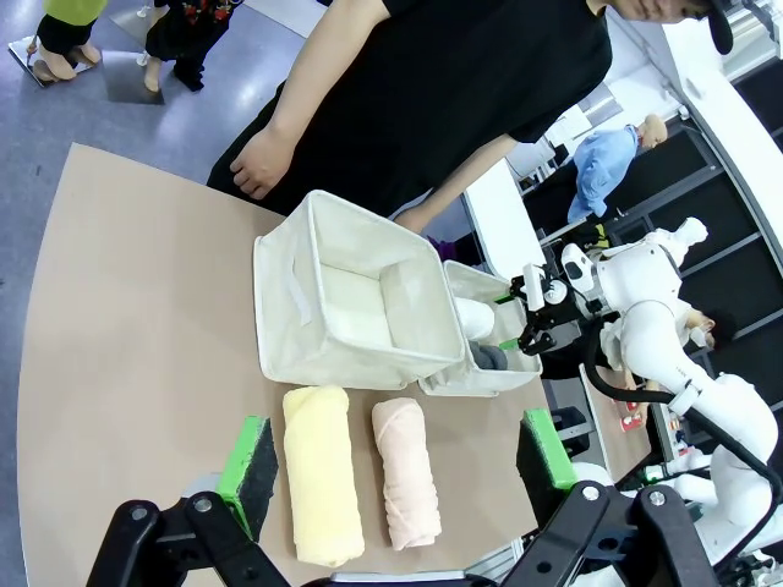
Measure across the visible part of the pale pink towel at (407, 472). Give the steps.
True size: about 6.5 cm
Edge pixels: (384, 476), (430, 469)
Apparent size = sqrt((430 - 384)^2 + (476 - 469)^2) = 47 px
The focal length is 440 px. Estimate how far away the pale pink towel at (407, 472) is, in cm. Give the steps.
Distance from the camera = focal length * true size / apparent size = 440 * 6.5 / 47 = 60.9 cm
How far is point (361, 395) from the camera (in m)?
0.655
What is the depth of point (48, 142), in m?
1.162
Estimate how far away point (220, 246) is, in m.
0.575
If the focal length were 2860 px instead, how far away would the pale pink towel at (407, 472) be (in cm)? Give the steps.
Distance from the camera = focal length * true size / apparent size = 2860 * 6.5 / 47 = 395.5 cm
